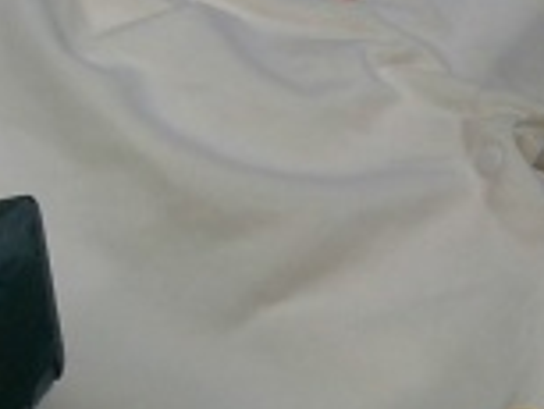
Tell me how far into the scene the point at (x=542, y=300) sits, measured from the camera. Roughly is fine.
about 8 in
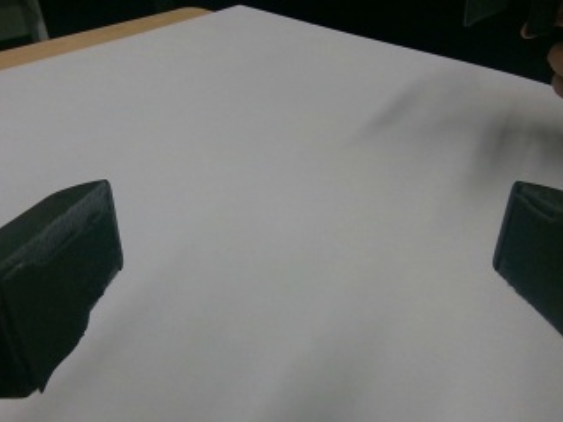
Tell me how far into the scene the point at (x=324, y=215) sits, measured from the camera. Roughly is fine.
about 9 in
